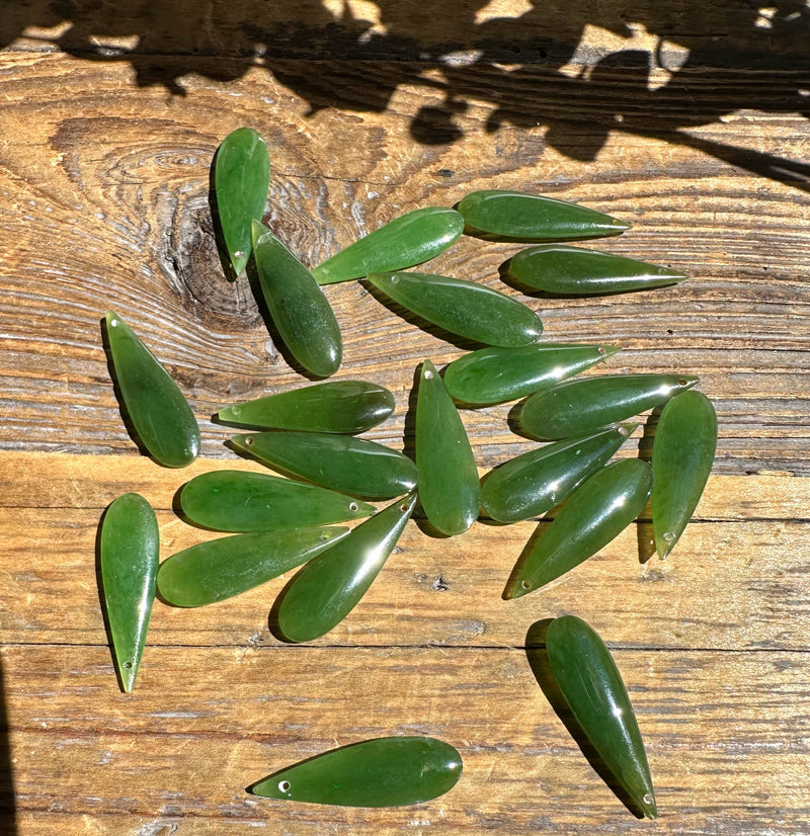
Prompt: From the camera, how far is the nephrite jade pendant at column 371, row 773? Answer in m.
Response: The nephrite jade pendant at column 371, row 773 sits about 0.272 m away.

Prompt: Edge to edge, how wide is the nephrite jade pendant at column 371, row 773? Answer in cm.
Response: I'd put it at 1.3 cm.

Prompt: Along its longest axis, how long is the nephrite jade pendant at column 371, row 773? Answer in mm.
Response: Approximately 42 mm.

